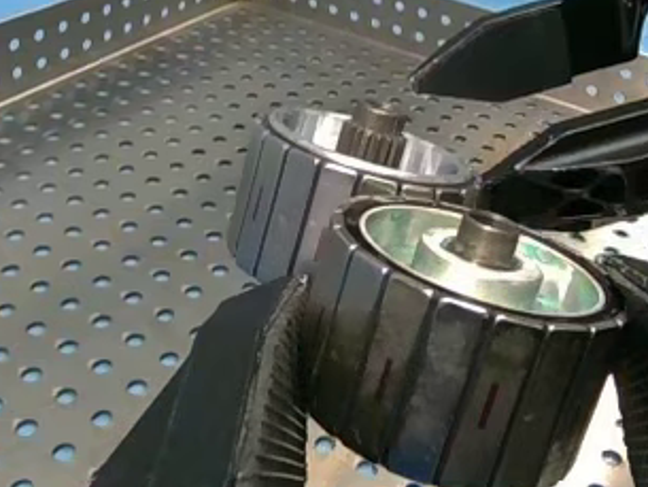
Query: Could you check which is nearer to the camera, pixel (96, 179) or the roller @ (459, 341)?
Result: the roller @ (459, 341)
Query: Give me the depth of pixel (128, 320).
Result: 28.3 centimetres
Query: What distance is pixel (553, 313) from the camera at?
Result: 8.5 centimetres
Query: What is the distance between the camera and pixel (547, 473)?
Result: 8.8 centimetres
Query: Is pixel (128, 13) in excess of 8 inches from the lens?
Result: yes
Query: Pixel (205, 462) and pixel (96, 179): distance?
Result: 29.3 centimetres
